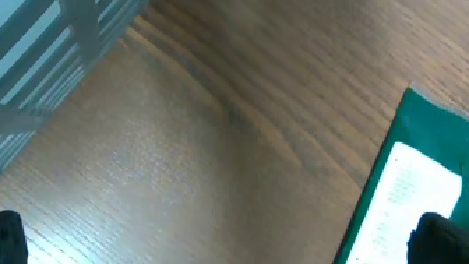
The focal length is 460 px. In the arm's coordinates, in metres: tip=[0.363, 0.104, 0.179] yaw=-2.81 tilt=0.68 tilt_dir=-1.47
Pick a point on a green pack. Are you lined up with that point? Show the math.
Green pack: at (451, 172)
Where the gripper would land if it went straight down: (153, 194)
Offset right in the picture ≈ 0.198 m
Offset up in the picture ≈ 0.015 m
Picture right, in the arm's axes = (cos(yaw), sin(yaw)) = (cos(-2.81), sin(-2.81)) = (-0.946, -0.326)
Picture up, in the arm's axes = (-sin(yaw), cos(yaw)) = (0.326, -0.946)
Move = offset right * picture right + offset up * picture up = 0.198 * (-0.946, -0.326) + 0.015 * (0.326, -0.946) = (-0.182, -0.079) m
Goal = tip + move = (0.363, 0.104) + (-0.182, -0.079) = (0.181, 0.025) m
Length of the move = sqrt((-0.182)^2 + (-0.079)^2) = 0.198 m
Lined up (within 0.02 m)? 0.198 >= 0.02, so no
